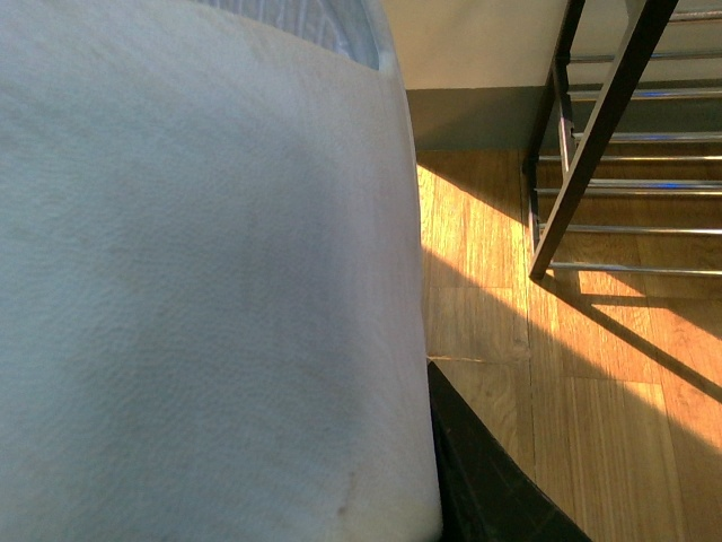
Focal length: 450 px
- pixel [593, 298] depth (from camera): 59 centimetres
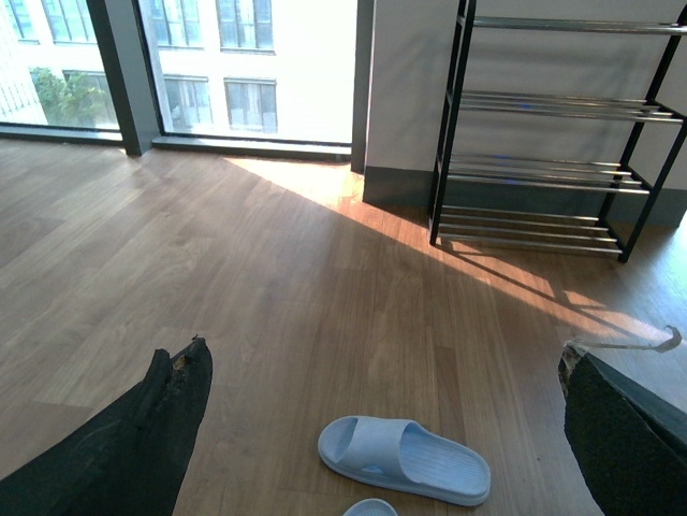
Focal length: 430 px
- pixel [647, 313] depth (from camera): 88 centimetres
